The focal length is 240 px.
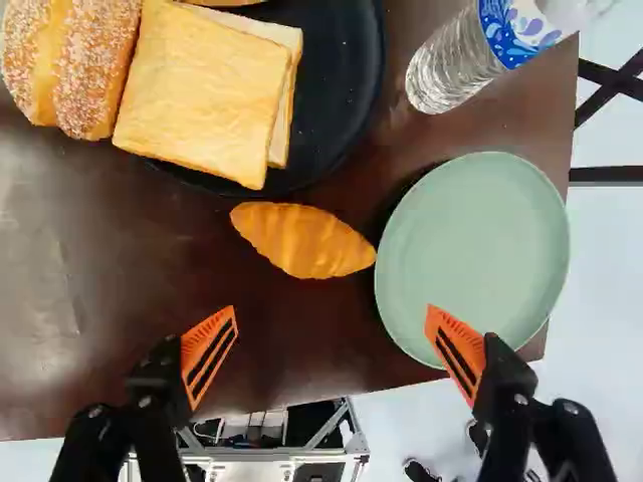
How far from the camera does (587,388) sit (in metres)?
1.56

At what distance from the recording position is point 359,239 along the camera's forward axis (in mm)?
231

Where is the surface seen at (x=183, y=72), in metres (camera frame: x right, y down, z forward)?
(-0.109, -0.133, 0.172)

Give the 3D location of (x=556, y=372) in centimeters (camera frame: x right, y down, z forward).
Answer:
(140.2, 73.5, 145.5)

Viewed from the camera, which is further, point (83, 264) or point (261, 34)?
point (83, 264)

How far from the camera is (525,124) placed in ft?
0.88

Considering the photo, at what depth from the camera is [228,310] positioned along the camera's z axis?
169 millimetres

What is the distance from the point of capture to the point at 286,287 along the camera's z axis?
25.6 centimetres

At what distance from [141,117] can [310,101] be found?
5.42 inches

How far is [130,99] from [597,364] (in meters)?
2.49

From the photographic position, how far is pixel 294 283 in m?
0.26

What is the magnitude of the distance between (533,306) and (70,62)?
1.595 ft

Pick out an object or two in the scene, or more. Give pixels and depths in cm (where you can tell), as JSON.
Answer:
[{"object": "water bottle", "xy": [457, 64]}, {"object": "black plate", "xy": [353, 111], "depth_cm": 22.4}, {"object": "golden-brown croissant", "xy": [304, 241], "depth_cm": 20.7}]

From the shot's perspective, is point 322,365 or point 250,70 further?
point 322,365

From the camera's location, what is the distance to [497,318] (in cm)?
30.2

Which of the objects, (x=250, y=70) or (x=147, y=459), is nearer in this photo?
(x=147, y=459)

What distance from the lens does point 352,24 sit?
0.21 metres

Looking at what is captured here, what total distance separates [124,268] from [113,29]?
18.5cm
